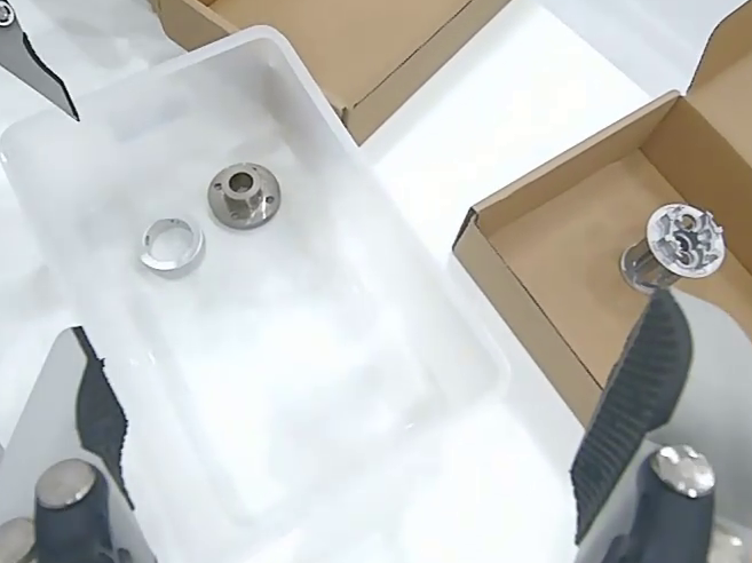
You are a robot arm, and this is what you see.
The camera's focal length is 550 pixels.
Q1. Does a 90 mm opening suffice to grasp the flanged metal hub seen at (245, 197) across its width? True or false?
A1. true

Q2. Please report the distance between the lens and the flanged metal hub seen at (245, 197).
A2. about 41.2 cm

